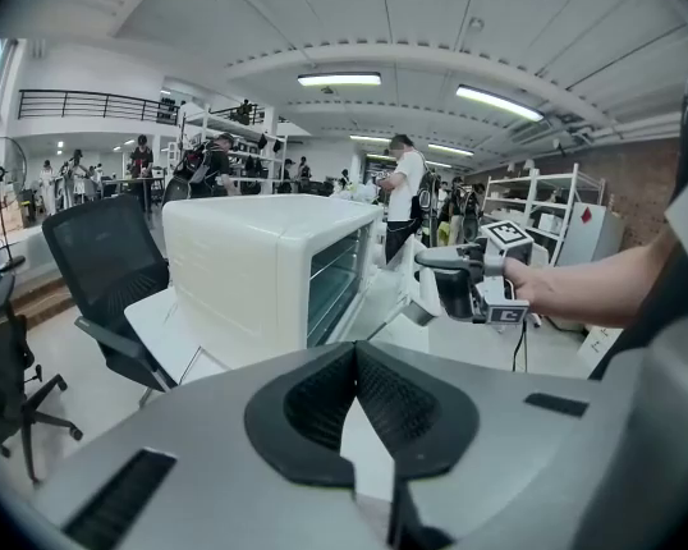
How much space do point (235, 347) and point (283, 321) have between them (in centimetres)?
13.0

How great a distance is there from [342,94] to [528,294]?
13.917 ft

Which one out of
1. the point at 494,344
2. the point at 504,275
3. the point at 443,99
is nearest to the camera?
the point at 504,275

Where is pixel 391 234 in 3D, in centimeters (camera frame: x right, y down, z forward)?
(40.9, -34.1, 158.4)

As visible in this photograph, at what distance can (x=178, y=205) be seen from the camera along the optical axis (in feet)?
0.690

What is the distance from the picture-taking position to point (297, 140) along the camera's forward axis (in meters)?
4.279

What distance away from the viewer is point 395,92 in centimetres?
238.5

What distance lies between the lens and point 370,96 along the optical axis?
2674 mm

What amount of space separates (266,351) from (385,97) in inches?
165.89

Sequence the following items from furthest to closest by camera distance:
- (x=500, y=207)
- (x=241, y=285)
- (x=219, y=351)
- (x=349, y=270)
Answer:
(x=500, y=207) → (x=349, y=270) → (x=219, y=351) → (x=241, y=285)

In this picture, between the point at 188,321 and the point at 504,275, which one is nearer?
the point at 504,275

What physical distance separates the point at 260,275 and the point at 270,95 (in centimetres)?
464.9

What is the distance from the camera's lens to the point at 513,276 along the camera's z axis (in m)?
0.219

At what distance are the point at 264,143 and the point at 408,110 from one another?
283.8 cm

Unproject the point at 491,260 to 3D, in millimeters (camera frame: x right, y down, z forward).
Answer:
(207, -16, 228)

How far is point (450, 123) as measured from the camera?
9.590 ft

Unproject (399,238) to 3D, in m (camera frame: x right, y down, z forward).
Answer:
(0.478, -0.310, 1.589)

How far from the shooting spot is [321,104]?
3245mm

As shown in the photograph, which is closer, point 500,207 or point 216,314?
point 216,314

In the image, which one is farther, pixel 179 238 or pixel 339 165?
pixel 339 165

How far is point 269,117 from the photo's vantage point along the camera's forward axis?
3.124 metres

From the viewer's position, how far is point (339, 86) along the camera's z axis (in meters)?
2.421

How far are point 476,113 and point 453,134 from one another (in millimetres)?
1180
